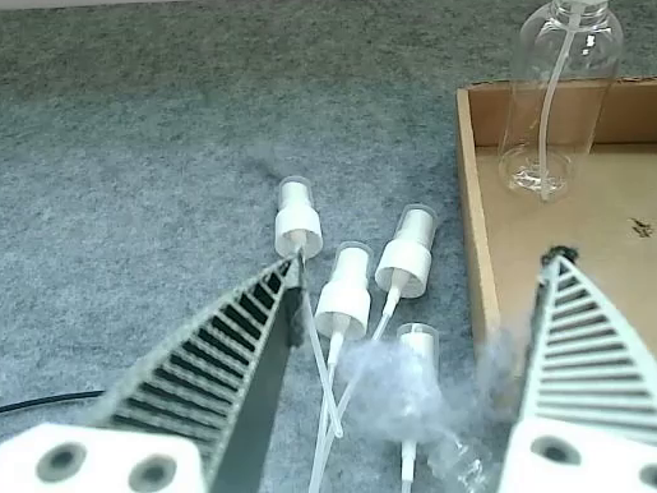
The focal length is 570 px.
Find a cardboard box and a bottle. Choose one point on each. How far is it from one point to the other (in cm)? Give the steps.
Cardboard box: pixel (644, 211), depth ≈ 27.5 cm
Bottle: pixel (570, 40), depth ≈ 22.8 cm
Offset across the image ≈ 8.9 cm
Depth offset = 27.5 - 22.8 = 4.7 cm
Straight-line distance = √(offset across the image² + depth offset²) = √(8.9² + 4.7²) = 10.1 cm
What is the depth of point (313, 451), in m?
0.222
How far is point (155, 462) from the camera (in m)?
0.071
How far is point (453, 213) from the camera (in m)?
0.289
